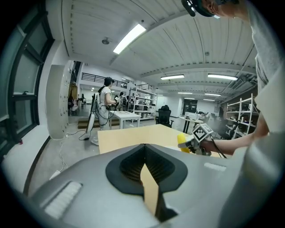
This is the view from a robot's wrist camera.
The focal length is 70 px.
Depth to the corn cob @ (181, 138), please. I need it in cm. No need to be exact. Format: JSON Answer: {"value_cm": 37}
Say the depth of the surface at (194, 105). I need it in cm. No need to be exact. Format: JSON Answer: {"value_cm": 437}
Compared with the surface at (179, 72), is the surface at (196, 144) closer to the camera? Format: JSON Answer: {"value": true}
What's the extra depth of the surface at (163, 67) beyond the surface at (84, 144)? I need it in cm. No need to be exact. Format: JSON Answer: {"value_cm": 137}
